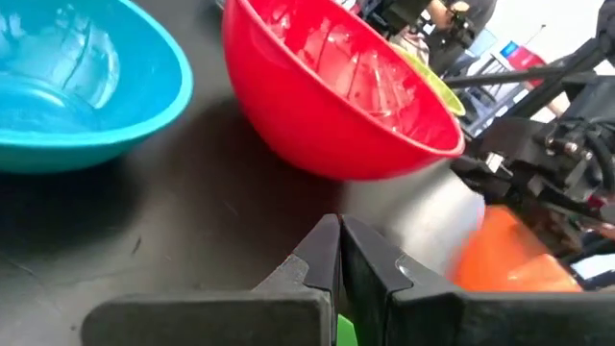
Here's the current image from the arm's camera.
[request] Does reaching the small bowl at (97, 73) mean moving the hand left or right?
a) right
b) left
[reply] b
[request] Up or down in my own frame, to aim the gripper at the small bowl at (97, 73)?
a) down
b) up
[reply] b
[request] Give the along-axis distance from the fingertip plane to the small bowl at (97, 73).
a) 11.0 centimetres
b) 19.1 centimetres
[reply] a
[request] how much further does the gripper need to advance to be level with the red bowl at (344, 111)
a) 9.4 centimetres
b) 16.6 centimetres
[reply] a
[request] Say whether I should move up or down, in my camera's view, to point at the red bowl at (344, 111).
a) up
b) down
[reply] a
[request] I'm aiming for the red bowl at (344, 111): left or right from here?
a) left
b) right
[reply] b
